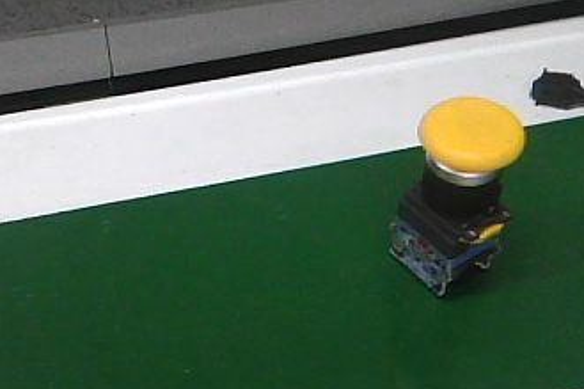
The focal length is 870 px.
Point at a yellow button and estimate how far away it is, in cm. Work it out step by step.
Position in the image: (471, 134)
Opposite edges: (419, 134), (524, 134)
Span in the image = 524 − 419 = 105 px
Actual span ≈ 3.6 cm
Distance = focal length × actual span ÷ span in the image = 870 × 3.6 ÷ 105 = 29.8 cm
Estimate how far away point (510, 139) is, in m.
0.309
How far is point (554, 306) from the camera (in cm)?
36.2
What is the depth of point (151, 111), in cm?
55.7
